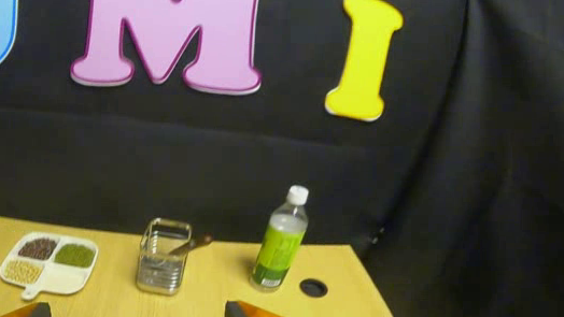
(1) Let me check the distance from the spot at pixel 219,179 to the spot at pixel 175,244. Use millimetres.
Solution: 234
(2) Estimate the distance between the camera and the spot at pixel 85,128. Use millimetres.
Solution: 609
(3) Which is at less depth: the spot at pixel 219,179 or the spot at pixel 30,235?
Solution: spot at pixel 30,235
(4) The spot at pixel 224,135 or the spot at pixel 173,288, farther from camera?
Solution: spot at pixel 224,135
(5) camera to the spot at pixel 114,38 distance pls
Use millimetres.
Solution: 564
